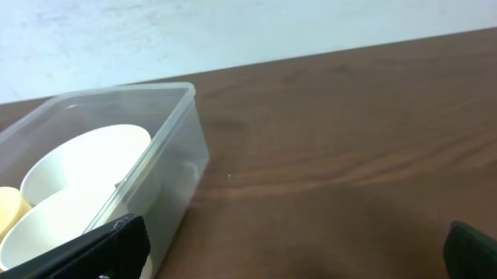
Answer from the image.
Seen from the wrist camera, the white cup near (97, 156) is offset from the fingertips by 0.214 m to the left.
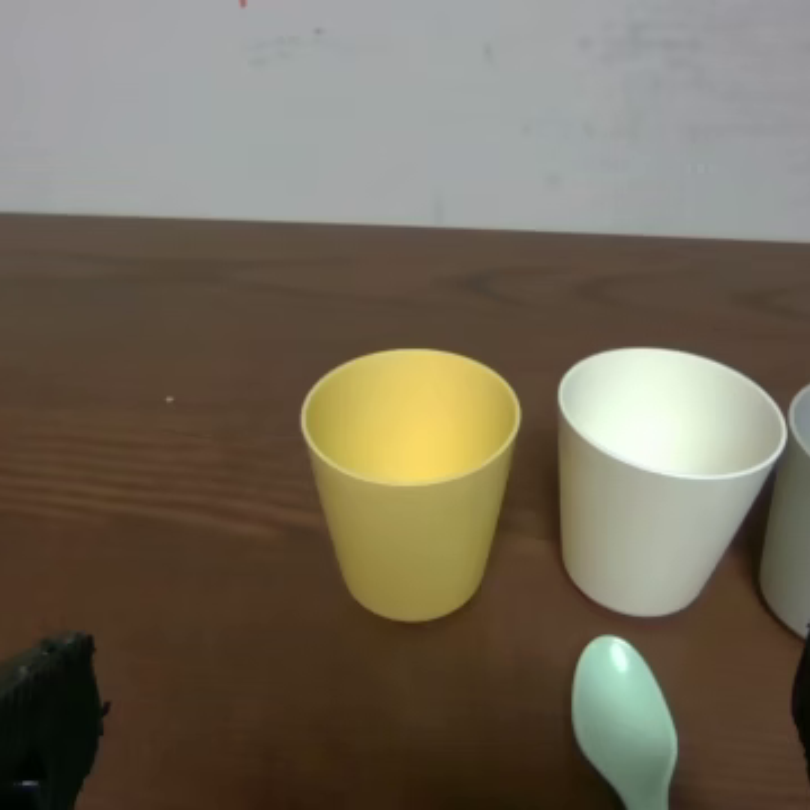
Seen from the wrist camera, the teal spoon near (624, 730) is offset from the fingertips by 0.063 m to the right.
